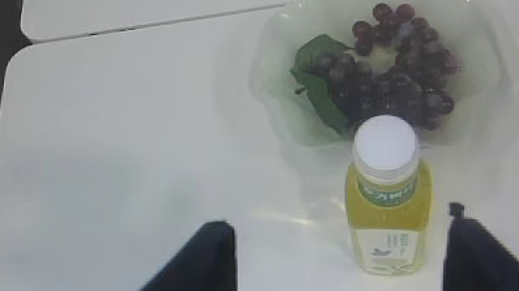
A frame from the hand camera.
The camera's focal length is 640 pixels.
I need to center on the yellow bottle seen at <387, 210>. Shift left or right?
right
So how far away from us is the yellow bottle seen at <387, 210> in this picture (inches)?
17.0
